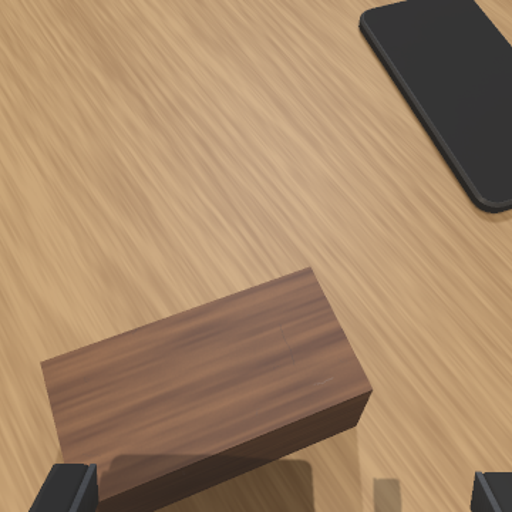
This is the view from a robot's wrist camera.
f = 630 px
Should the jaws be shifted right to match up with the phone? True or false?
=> true
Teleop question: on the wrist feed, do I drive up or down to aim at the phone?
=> up
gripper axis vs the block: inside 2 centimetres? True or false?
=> false
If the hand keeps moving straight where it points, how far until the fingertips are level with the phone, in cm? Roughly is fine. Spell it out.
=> twenty-three centimetres
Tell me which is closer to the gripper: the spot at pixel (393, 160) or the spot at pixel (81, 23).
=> the spot at pixel (393, 160)
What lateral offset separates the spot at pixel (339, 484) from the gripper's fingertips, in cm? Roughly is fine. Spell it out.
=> two centimetres right
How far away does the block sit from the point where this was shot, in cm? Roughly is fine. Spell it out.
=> twenty-two centimetres
